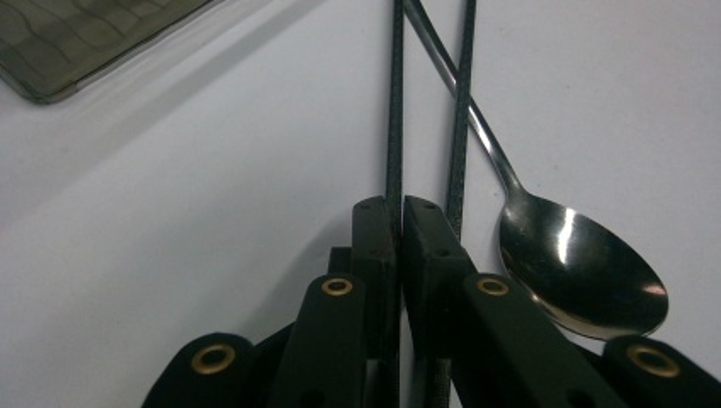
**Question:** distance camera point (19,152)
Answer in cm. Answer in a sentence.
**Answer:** The distance from the camera to point (19,152) is 11.8 centimetres.

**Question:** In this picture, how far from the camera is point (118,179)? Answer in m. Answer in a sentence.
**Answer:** The range from the camera to point (118,179) is 0.116 metres.

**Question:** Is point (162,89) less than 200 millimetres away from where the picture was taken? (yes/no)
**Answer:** Yes.

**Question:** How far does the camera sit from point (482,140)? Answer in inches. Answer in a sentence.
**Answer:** Along the camera's viewing axis, point (482,140) is 5.2 inches out.

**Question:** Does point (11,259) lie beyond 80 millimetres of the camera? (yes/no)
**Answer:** Yes.

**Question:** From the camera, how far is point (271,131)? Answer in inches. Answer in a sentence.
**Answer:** Point (271,131) has a depth from the camera of 5.0 inches.

